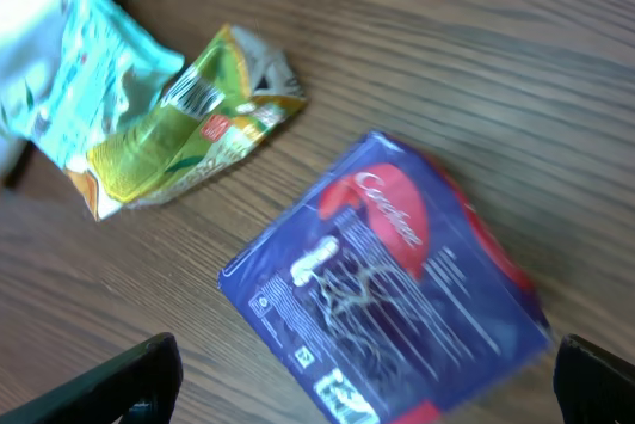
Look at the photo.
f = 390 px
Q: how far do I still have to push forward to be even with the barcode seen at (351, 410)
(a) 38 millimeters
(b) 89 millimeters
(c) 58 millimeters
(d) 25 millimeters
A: c
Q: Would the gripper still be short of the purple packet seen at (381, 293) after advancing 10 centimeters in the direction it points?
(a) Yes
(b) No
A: b
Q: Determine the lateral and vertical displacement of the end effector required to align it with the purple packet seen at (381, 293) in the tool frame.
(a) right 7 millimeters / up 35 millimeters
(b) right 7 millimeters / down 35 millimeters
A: b
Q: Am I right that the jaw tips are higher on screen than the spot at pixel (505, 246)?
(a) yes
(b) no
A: b
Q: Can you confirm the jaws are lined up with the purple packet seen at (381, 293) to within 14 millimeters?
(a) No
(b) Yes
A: a
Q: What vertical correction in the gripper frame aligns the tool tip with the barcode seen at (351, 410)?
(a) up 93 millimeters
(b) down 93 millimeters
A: b
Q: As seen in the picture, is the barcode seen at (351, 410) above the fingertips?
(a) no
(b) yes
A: a
